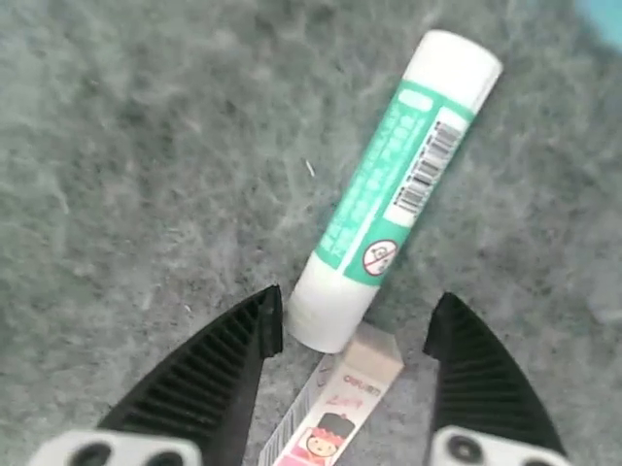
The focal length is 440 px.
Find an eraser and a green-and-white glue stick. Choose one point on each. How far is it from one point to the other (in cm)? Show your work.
Eraser: at (340, 409), depth ≈ 12.4 cm
Green-and-white glue stick: at (394, 185), depth ≈ 10.5 cm
Gap across the image ≈ 6.2 cm
Depth gap = 12.4 - 10.5 = 1.9 cm
Straight-line distance = √(gap across the image² + depth gap²) = √(6.2² + 1.9²) = 6.5 cm
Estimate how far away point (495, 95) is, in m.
0.115
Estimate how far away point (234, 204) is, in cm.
12.1
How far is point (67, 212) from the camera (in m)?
0.121
